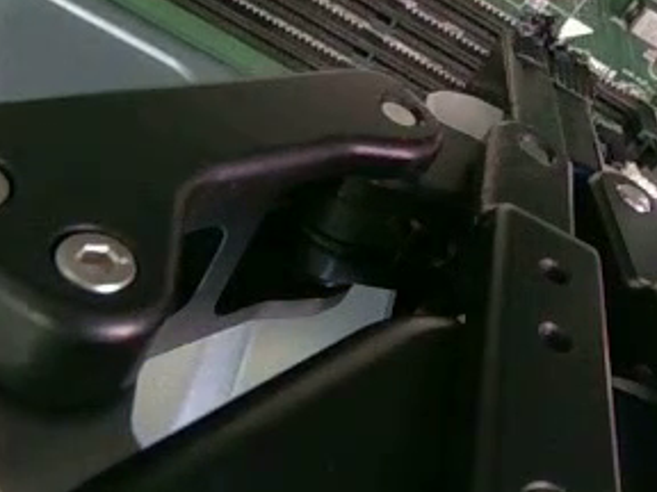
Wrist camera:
Of the two, the surface at (644, 37) and the surface at (366, 146), the farther is the surface at (644, 37).
From where the picture was taken, the surface at (208, 146) is about 3.6 in away.
Of the surface at (635, 94) and the surface at (578, 269), the more remote from the camera is the surface at (635, 94).
Given the surface at (598, 347) and the surface at (217, 51), the farther one from the lens is the surface at (217, 51).
